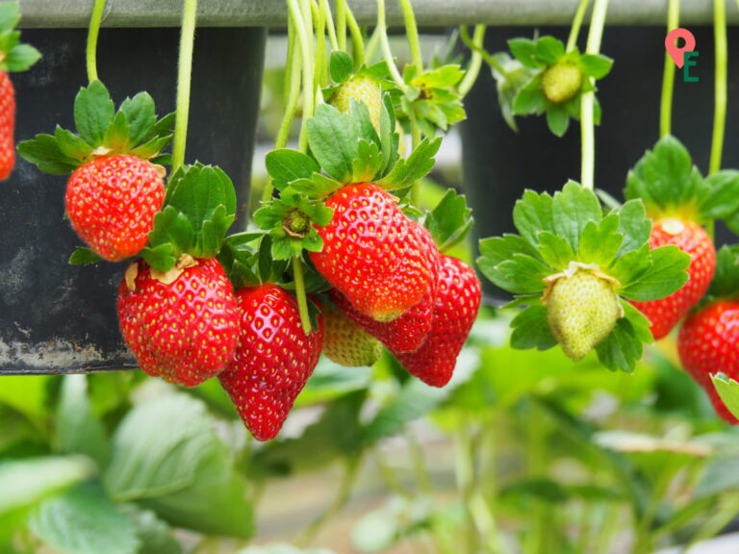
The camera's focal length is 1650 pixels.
Tell me the distance from the camera to the green calyx at (x=573, y=253). (in cm) Round it. around 45cm
Straight-line distance, the strawberry stem at (x=301, y=294) to the ripe red strawberry at (x=270, y=359)? (in cm) Round it. around 2cm
How far is the green calyx at (x=573, y=253) located from the pale green unripe fruit at (x=581, y=310)? (in cm) Round it. around 2cm
Find the distance between the strawberry stem at (x=301, y=294) and the camera. (in cm) Round it. around 43cm
The pale green unripe fruit at (x=581, y=310): less than 19cm from camera? (Y/N) N
Find the depth of the ripe red strawberry at (x=270, y=359). (in cm) Round it. around 43cm
Find the depth of the spot at (x=590, y=302). (in cm) Round it. around 44cm
